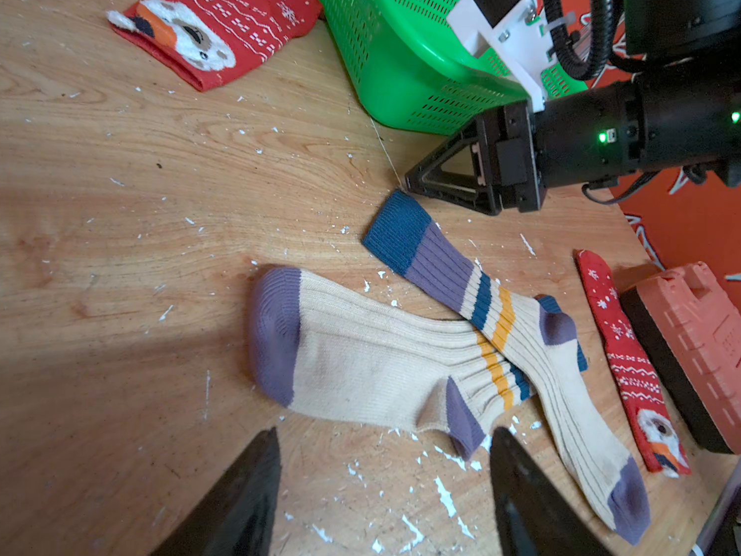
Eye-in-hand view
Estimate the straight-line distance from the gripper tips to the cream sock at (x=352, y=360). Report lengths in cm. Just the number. 10.5
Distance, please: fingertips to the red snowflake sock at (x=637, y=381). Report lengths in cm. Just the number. 39.4
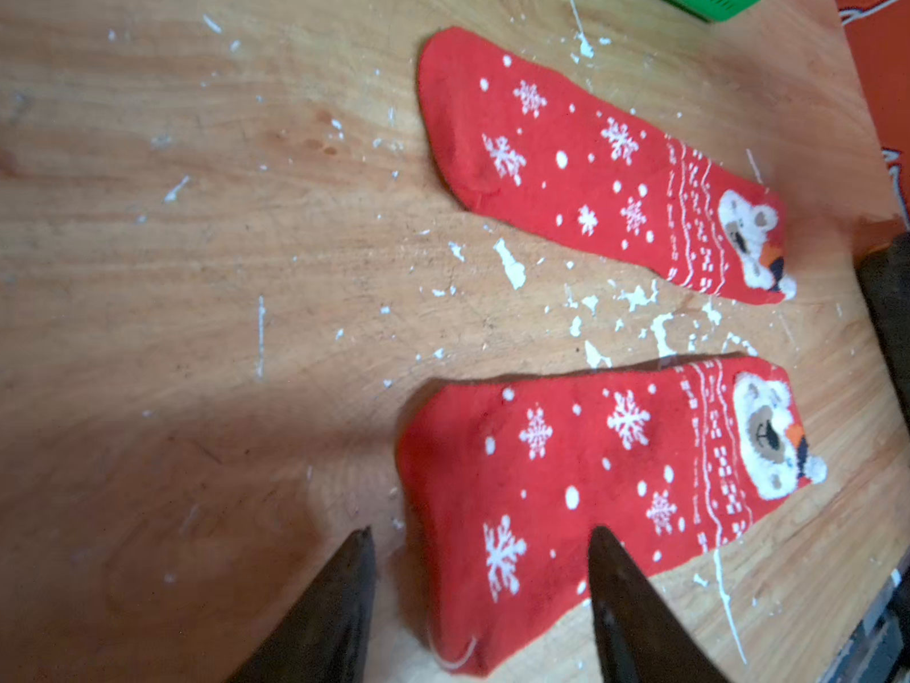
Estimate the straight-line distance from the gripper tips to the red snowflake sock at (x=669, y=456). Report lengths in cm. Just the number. 11.4
